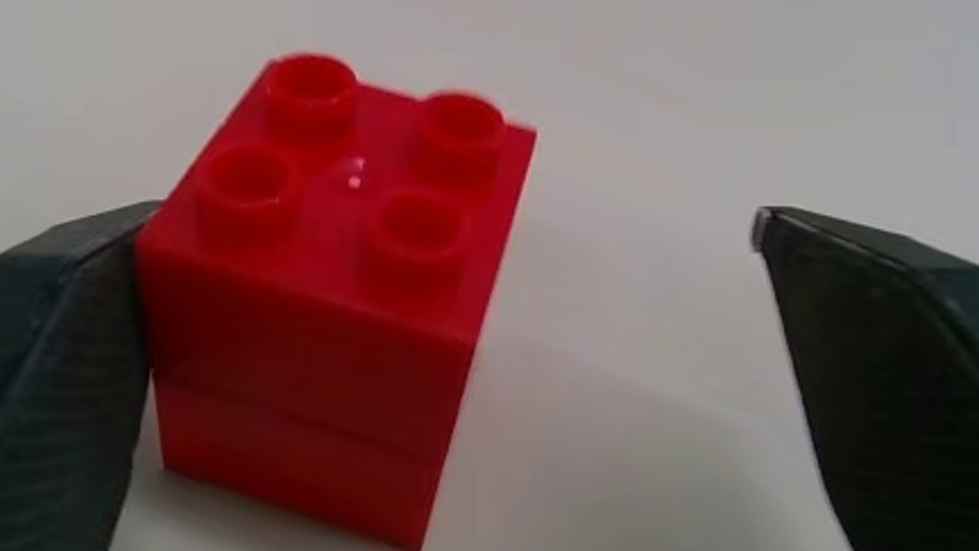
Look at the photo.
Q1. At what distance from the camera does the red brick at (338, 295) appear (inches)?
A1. 3.0 inches

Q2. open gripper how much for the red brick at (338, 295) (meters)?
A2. 0.031 meters

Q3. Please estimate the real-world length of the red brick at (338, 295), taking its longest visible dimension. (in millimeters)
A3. 47 millimeters

